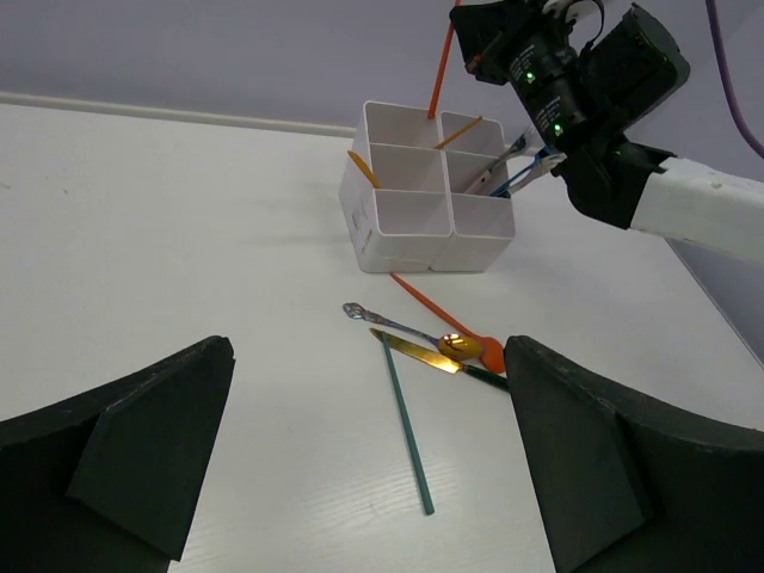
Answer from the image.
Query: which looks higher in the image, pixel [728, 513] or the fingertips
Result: the fingertips
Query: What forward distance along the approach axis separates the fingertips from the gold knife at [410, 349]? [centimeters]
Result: 19.0 centimeters
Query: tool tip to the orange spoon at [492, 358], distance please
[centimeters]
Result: 40.2 centimeters
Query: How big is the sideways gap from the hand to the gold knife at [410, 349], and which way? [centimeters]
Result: right 3.3 centimeters
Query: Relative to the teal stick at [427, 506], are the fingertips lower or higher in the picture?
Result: higher
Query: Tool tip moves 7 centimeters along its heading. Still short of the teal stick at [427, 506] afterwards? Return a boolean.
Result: false
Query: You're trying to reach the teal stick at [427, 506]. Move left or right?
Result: right
